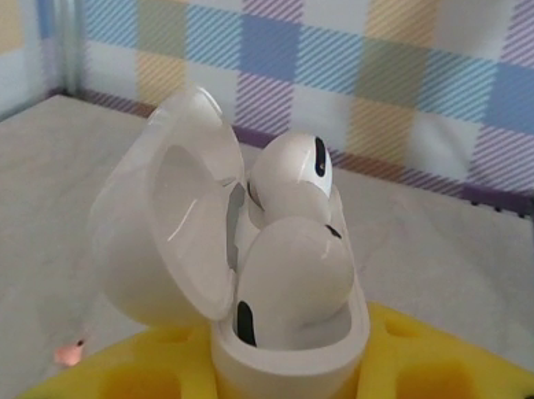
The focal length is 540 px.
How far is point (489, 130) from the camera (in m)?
0.717
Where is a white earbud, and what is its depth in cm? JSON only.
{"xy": [298, 273], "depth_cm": 6.5}
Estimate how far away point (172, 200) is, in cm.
7.1
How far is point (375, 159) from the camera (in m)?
0.789
